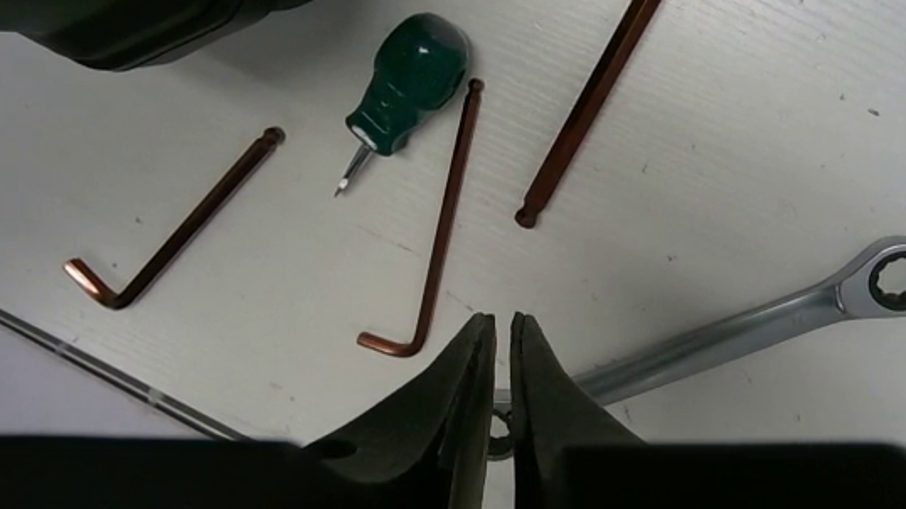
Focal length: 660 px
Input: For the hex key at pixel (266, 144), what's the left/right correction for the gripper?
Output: left 4.7 in
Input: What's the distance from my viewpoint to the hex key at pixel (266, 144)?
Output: 12.2 in
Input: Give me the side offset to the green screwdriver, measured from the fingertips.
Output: left 1.5 in
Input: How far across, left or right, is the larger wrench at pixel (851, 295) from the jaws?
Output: right 5.4 in
